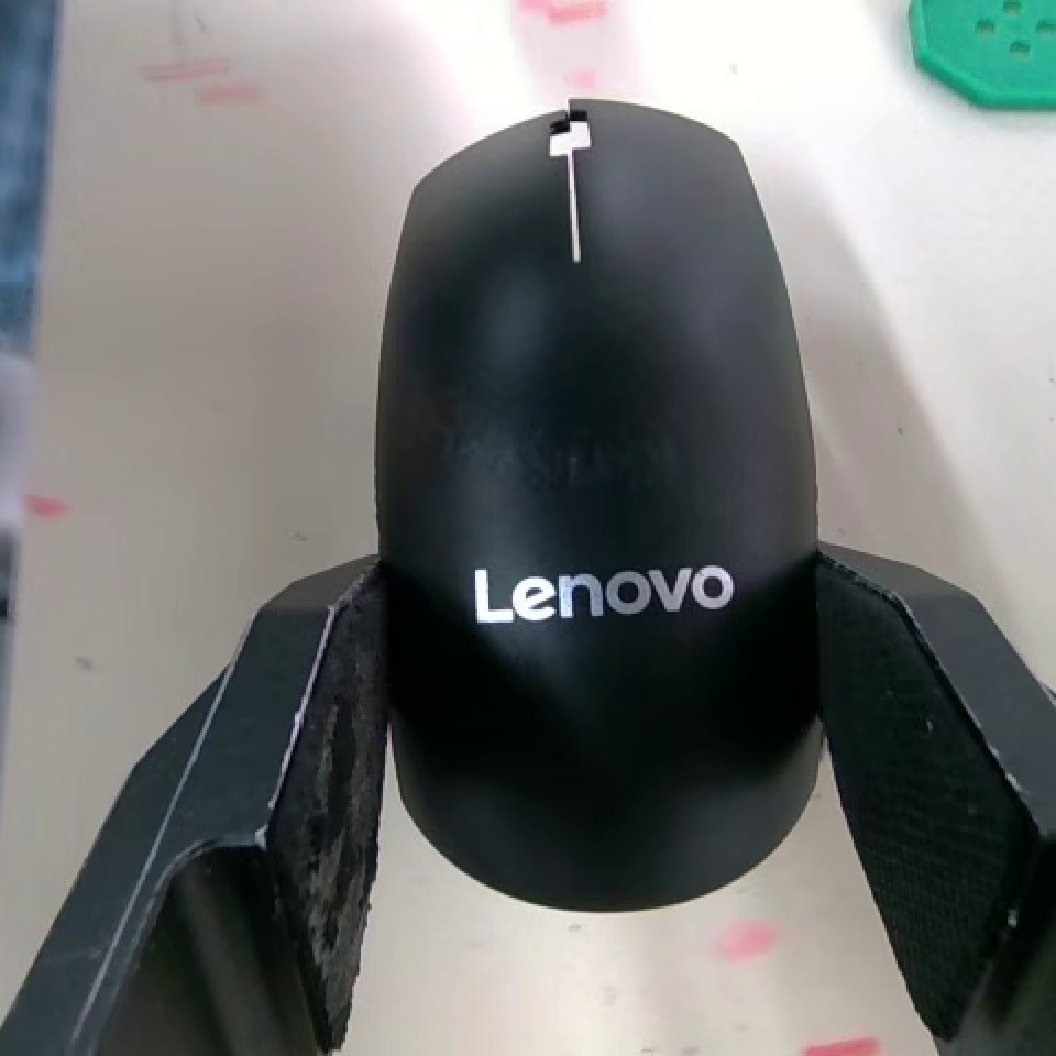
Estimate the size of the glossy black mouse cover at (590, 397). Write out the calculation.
Actual span ≈ 9.4 cm
Edges: (573, 105), (621, 909)
Span in pixels = √((621 − 573)² + (909 − 105)²) = 805 px
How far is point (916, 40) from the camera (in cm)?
19.3
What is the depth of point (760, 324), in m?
0.099
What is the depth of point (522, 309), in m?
0.094
